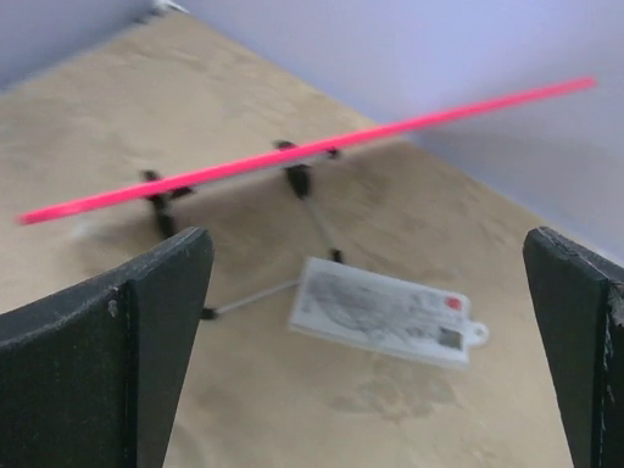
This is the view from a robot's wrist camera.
1. Looking at this frame, should the TCP go left to align with the red-edged board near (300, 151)? (yes/no)
yes
2. If we only count the gripper's forward direction, how far is the red-edged board from the fingertips in centimeters? Use a full sentence.
Looking down the gripper's axis, the fingertips are behind the red-edged board by 12.3 centimeters.
